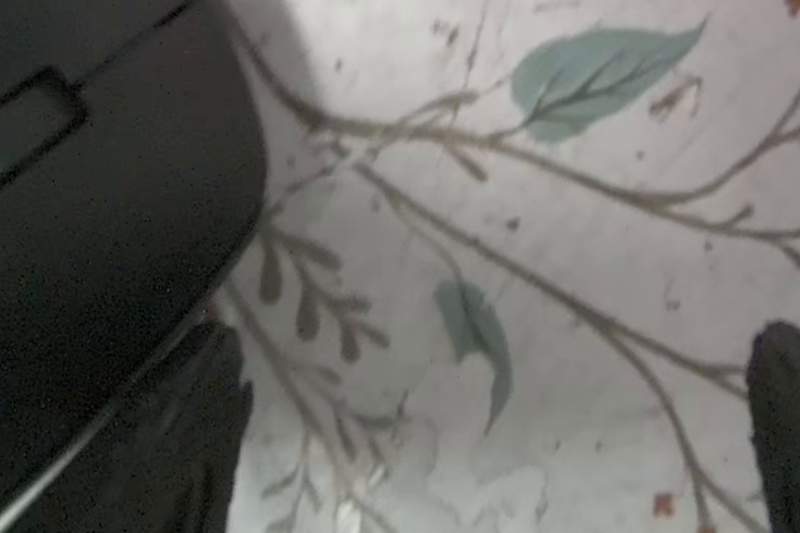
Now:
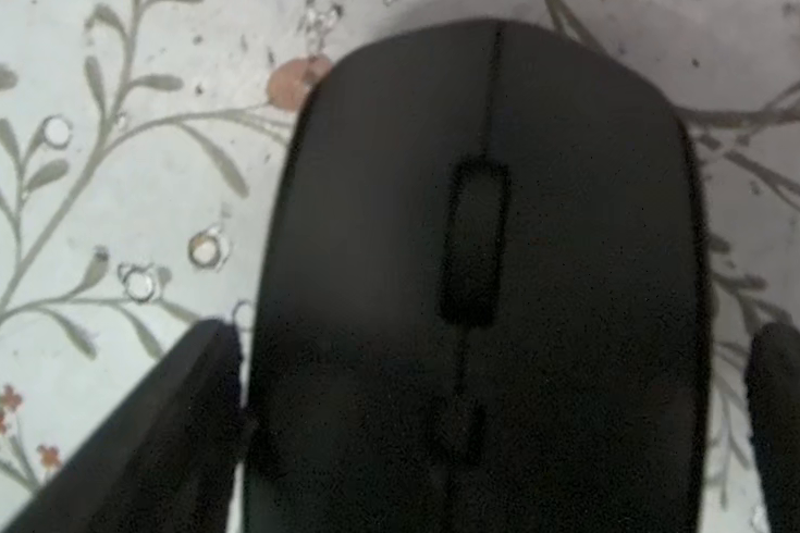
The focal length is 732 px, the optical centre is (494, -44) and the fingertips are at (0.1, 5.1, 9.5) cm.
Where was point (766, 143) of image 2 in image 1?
[394, 157]
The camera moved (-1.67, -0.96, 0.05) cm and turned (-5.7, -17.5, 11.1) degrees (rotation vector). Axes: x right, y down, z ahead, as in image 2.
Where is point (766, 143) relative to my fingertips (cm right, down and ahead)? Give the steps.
Same point in image 1: (394, 157)
Lens distortion: small
With the camera's turn undone = (394, 157) rotated by (5.7, 17.5, -11.1) degrees = (651, 76)
Shift in x = 651 - 766 = -115 px
Pixels from centre = 651 - 494 = 157 px
Depth = (focal length * move right - pixels from centre * move ahead) / shift = (732 * (-1.67) - 157 * 0.05) / (-115) = (-1222.44 - 7.85) / (-115) = -1230.29 / (-115) = 10.7 cm
Right of the camera = (x - centre x) * depth / focal length = (766 - 494) * 10.7 / 732 = 4.0 cm
Down from the camera = (y - centre y) * depth / focal length = (143 - (-44)) * 10.7 / 732 = 2.7 cm
From the fingertips = (right, down, depth) - fingertips = (4.0, 2.7, 10.7) - (0.1, 5.1, 9.5) = (3.9, -2.4, 1.2) cm
Between the fingers? no
